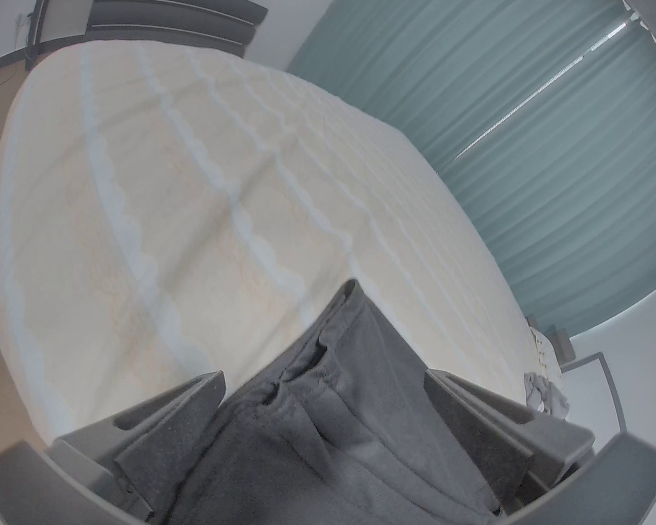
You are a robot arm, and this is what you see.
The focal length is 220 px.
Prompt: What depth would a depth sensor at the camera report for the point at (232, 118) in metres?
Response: 0.200

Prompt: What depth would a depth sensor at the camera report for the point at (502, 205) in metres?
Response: 1.183

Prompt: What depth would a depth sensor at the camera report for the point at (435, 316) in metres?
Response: 0.260

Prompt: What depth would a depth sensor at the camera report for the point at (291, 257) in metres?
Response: 0.165

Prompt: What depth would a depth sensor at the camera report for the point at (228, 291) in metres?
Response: 0.123

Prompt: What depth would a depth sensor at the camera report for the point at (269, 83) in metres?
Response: 0.319

